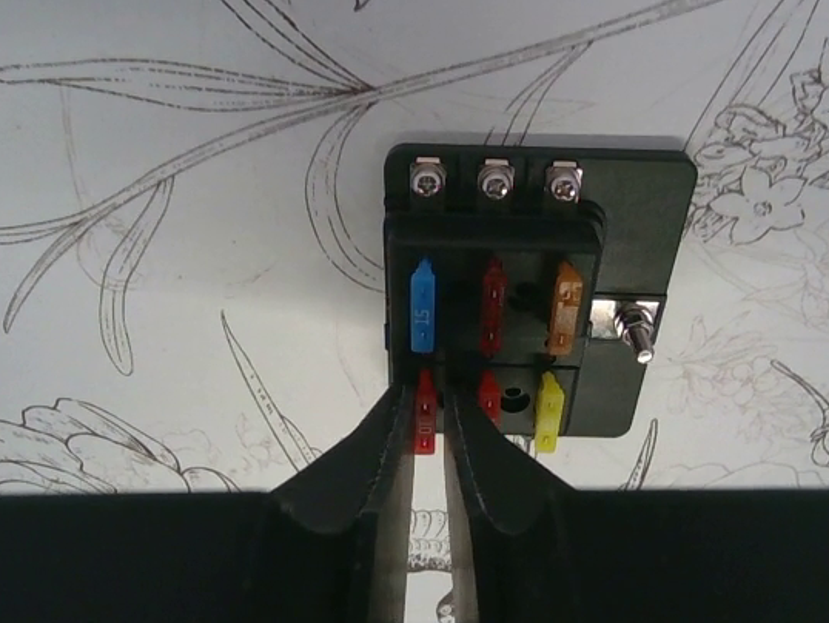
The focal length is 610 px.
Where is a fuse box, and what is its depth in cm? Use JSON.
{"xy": [530, 255], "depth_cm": 13.0}
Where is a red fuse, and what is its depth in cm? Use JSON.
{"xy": [492, 286], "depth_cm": 13.0}
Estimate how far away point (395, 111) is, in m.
0.134
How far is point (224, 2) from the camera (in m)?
0.122
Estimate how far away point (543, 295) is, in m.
0.136
